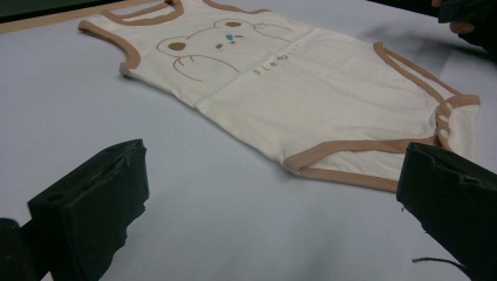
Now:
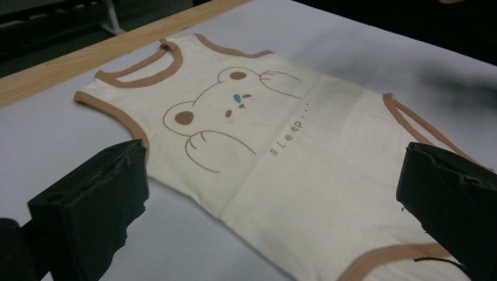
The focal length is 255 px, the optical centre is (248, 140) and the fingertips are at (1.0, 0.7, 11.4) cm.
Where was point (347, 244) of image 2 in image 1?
[317, 134]
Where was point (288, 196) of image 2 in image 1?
[265, 99]
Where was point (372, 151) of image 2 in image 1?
[355, 78]
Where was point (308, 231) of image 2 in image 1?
[280, 122]
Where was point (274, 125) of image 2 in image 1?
[261, 56]
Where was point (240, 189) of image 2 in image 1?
[219, 91]
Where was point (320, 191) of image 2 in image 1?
[298, 99]
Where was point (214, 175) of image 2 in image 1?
[196, 81]
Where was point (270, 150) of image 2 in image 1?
[253, 70]
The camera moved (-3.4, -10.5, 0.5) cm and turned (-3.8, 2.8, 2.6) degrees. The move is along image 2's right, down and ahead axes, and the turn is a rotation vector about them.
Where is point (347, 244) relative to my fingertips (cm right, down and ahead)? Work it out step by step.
Match in image 1: (317, 134)
Lens distortion: small
With the camera's turn undone = (317, 134) rotated by (3.8, -2.8, -2.6) degrees = (303, 114)
Disparity in y = 114 - 244 = -130 px
Pixels from centre = 114 - 140 = -26 px
Depth = (focal length * move down - pixels from centre * move ahead) / disparity = (255 * (-10.5) - (-26) * 0.5) / (-130) = (-2677.5 - (-13)) / (-130) = -2664.5 / (-130) = 20.5 cm
Right of the camera = (x - centre x) * depth / focal length = (347 - 248) * 20.5 / 255 = 8.0 cm
Down from the camera = (y - centre y) * depth / focal length = (244 - 140) * 20.5 / 255 = 8.4 cm
From the fingertips = (right, down, depth) - fingertips = (8.0, 8.4, 20.5) - (1.0, 0.7, 11.4) = (7.0, 7.7, 9.1) cm
Would closing now pinch that exact spot? no
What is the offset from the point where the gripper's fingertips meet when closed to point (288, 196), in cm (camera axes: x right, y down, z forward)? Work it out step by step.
Match in image 1: (265, 99)
Lens distortion: small
With the camera's turn undone = (265, 99) rotated by (3.8, -2.8, -2.6) degrees = (250, 81)
Disparity in y = 81 - 196 = -115 px
Pixels from centre = 81 - 140 = -59 px
Depth = (focal length * move down - pixels from centre * move ahead) / disparity = (255 * (-10.5) - (-59) * 0.5) / (-115) = (-2677.5 - (-29.5)) / (-115) = -2648 / (-115) = 23.0 cm
Right of the camera = (x - centre x) * depth / focal length = (288 - 248) * 23.0 / 255 = 3.6 cm
Down from the camera = (y - centre y) * depth / focal length = (196 - 140) * 23.0 / 255 = 5.1 cm
From the fingertips = (right, down, depth) - fingertips = (3.6, 5.1, 23.0) - (1.0, 0.7, 11.4) = (2.6, 4.4, 11.6) cm
Would closing now pinch that exact spot? no
